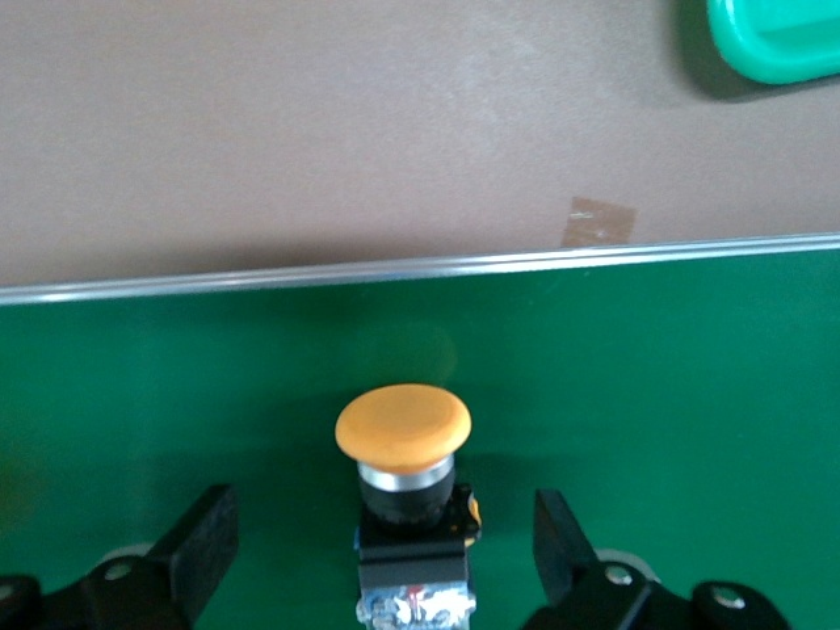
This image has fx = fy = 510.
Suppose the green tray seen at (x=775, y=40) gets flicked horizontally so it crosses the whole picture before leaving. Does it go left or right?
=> left
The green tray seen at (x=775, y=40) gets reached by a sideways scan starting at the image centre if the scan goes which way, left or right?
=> right
